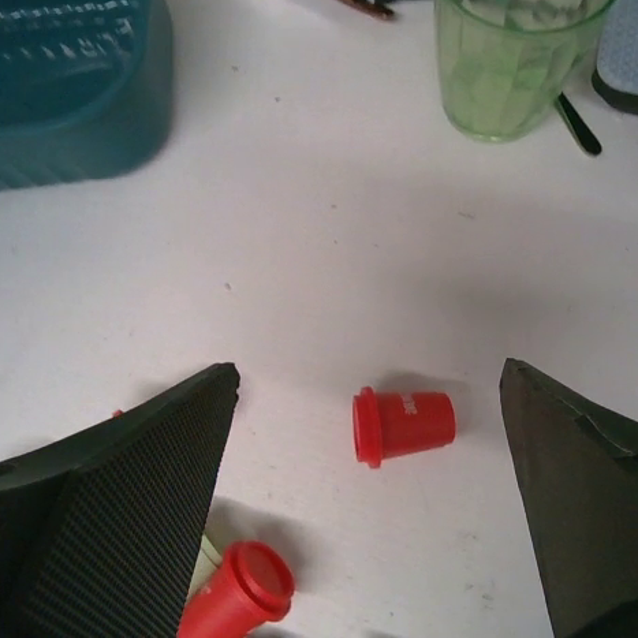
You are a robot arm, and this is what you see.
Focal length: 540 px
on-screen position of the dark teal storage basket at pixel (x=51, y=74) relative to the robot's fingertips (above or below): Above.
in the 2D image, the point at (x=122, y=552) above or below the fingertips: Below.
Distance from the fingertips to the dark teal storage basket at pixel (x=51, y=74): 32.0 cm.
